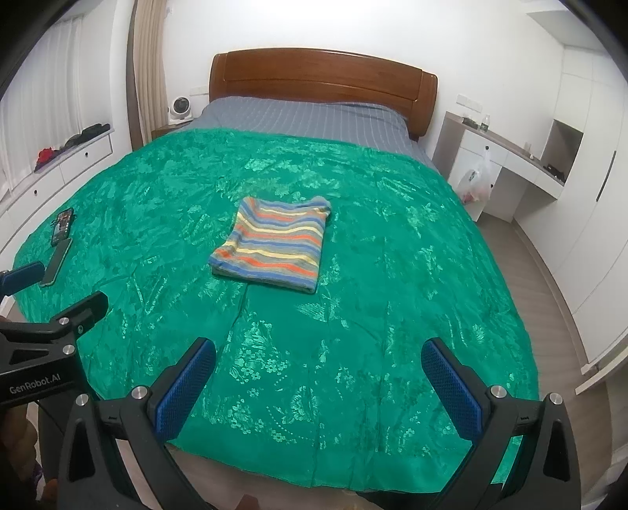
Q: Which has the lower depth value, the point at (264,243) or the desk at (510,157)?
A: It's the point at (264,243).
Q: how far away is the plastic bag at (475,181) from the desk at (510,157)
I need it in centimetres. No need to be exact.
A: It's about 39cm.
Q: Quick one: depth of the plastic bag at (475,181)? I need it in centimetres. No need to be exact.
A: I'd estimate 135cm.
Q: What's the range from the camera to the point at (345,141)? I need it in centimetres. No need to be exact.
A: Its depth is about 103cm.
